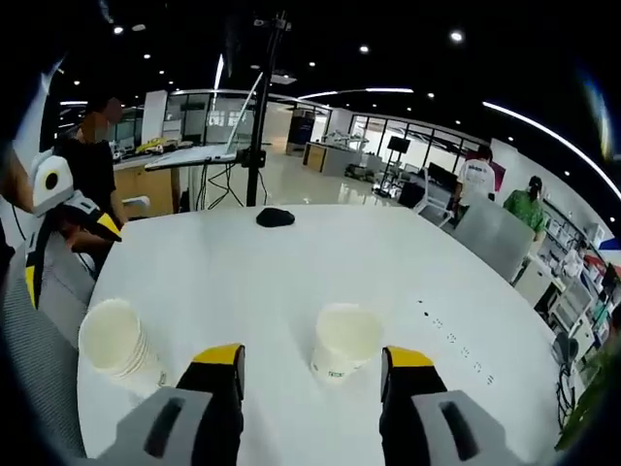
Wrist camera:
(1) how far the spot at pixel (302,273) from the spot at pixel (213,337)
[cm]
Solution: 20 centimetres
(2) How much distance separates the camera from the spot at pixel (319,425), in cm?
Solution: 16 centimetres
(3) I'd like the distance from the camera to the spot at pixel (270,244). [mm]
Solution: 444 millimetres
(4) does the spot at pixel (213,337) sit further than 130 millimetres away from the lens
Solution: yes
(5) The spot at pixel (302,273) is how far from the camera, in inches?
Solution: 15 inches
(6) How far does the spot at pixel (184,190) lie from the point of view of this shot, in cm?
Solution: 194 centimetres
